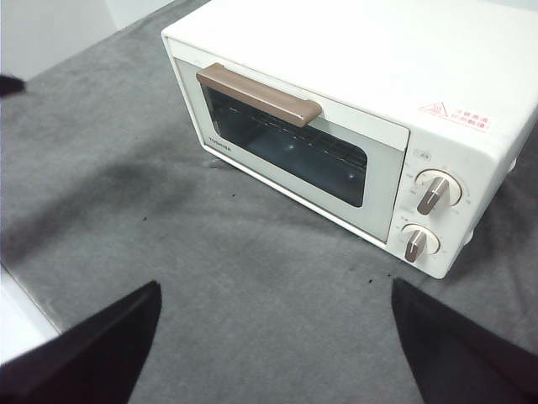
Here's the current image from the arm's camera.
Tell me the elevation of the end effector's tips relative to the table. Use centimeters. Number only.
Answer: 28.4
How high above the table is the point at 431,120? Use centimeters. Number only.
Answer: 20.4
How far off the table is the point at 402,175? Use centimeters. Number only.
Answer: 14.8
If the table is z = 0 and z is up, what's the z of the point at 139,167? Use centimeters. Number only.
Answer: 0.0
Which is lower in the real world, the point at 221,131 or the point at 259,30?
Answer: point at 221,131
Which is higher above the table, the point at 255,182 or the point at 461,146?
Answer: point at 461,146
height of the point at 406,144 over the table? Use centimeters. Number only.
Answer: 18.2
